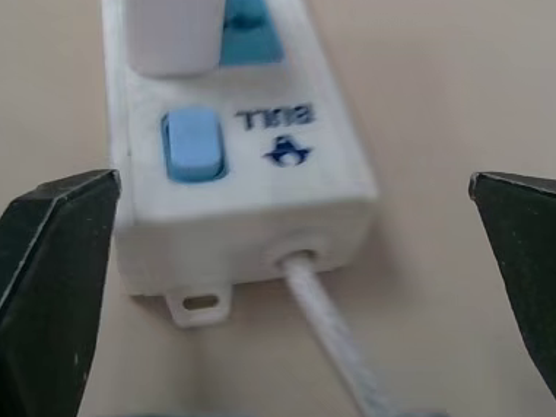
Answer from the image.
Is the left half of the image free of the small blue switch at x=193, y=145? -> no
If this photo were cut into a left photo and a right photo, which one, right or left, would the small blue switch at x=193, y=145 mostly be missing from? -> right
